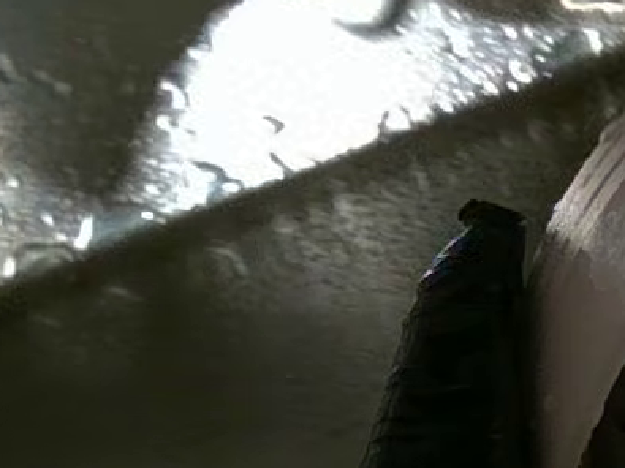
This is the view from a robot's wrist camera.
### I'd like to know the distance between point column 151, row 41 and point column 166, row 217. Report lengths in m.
0.070 meters

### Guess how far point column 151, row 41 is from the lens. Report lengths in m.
0.405 meters

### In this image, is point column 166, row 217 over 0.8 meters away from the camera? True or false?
false

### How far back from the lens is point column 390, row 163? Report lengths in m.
0.421 meters

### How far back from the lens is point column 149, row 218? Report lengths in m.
0.432 meters

